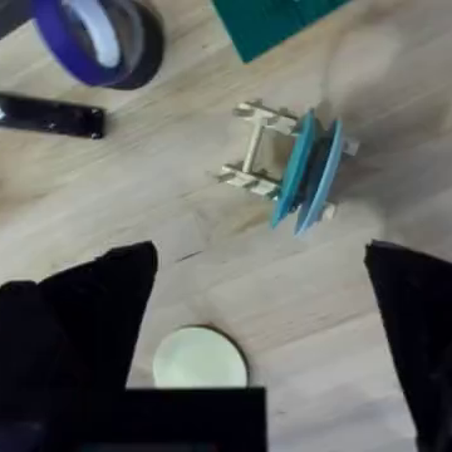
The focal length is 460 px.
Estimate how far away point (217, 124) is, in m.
0.489
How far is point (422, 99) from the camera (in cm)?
44.1
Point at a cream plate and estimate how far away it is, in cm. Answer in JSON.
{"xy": [200, 359], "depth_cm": 53.6}
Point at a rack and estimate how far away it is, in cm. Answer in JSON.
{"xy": [259, 150], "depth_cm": 48.3}
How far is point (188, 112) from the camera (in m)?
0.494
